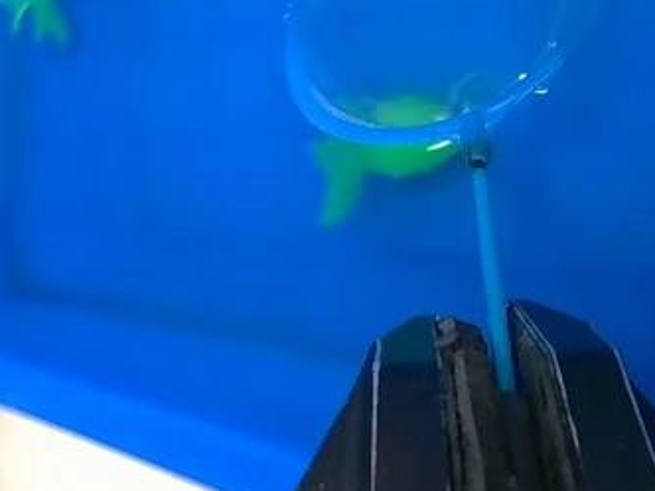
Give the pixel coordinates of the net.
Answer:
(429, 38)

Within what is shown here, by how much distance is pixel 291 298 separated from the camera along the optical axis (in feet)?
0.605

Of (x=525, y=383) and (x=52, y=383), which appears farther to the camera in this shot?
(x=52, y=383)

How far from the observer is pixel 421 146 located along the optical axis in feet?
0.485

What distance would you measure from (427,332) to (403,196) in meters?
0.078

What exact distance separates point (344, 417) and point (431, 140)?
8.1 cm

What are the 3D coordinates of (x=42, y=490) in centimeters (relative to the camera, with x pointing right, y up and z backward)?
(-11.0, -9.5, -30.5)

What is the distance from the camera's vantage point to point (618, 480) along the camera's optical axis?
59mm

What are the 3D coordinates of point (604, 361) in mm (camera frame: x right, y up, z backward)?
(27, -11, -72)

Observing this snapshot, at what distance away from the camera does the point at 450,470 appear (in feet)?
0.208

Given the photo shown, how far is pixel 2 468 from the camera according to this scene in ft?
1.076

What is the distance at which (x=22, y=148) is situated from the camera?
0.270 meters

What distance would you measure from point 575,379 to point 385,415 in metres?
0.018

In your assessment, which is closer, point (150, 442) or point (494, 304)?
point (494, 304)

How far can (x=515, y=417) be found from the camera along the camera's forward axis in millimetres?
71

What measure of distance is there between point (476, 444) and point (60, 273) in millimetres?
218

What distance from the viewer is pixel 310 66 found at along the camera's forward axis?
0.579ft
